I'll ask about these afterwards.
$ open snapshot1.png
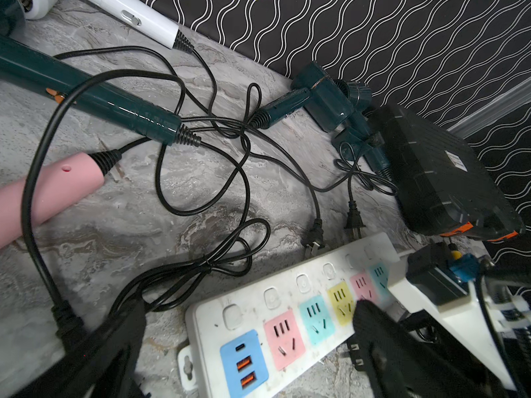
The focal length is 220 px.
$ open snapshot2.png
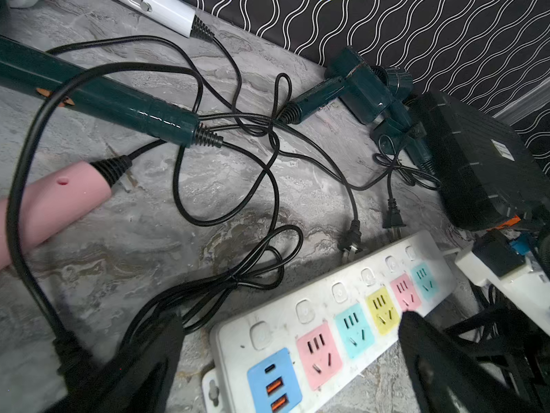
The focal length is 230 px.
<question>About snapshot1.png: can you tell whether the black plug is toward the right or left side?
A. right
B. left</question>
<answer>A.</answer>
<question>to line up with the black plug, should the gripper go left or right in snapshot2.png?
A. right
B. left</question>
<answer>A.</answer>
